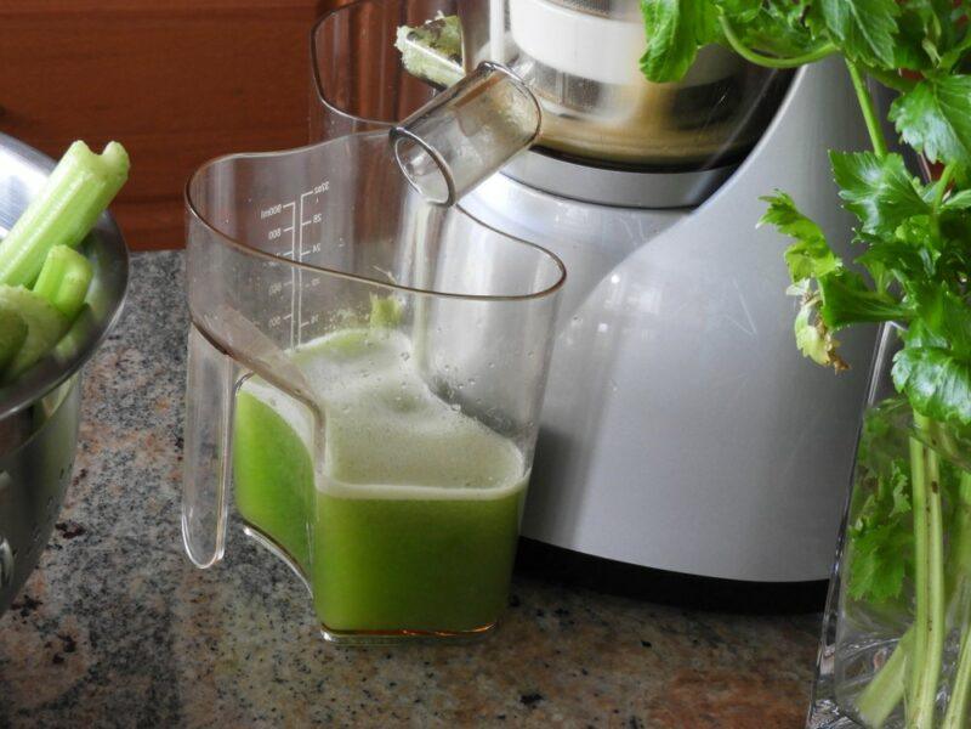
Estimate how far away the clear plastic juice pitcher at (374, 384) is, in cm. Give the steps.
Edge pixels: (374, 130), (374, 637)
Actual size ≈ 22.3 cm
Apparent size = 637 - 130 = 507 px
Focal length ≈ 1350 px
Distance = focal length * actual size / apparent size = 1350 * 22.3 / 507 = 59.4 cm
